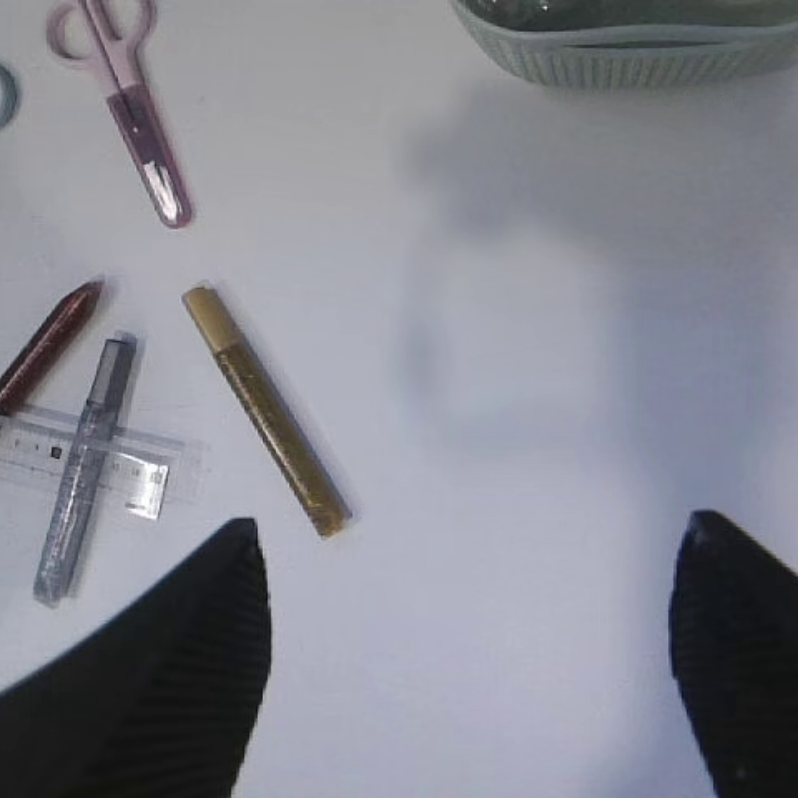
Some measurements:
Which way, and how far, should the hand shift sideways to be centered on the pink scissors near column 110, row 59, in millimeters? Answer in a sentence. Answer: The left/right gap between the gripper fingers and the pink scissors near column 110, row 59 measures 162 mm left.
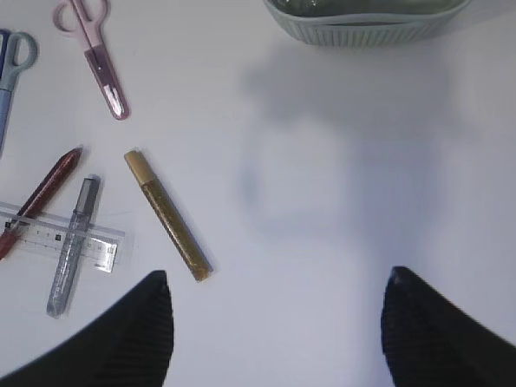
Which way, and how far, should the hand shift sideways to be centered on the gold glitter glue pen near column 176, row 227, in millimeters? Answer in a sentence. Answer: The left/right gap between the gripper fingers and the gold glitter glue pen near column 176, row 227 measures 82 mm left.
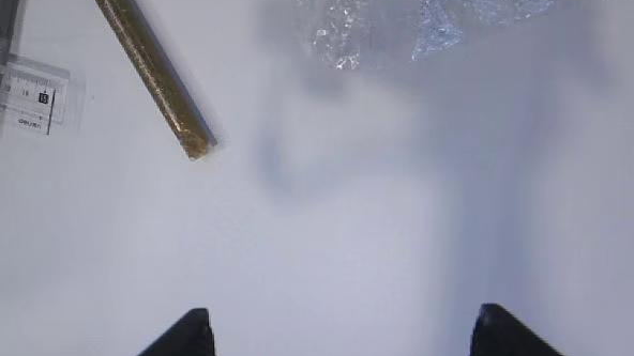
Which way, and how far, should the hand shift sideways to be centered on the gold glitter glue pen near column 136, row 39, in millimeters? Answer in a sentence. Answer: The left/right gap between the gripper fingers and the gold glitter glue pen near column 136, row 39 measures 100 mm left.
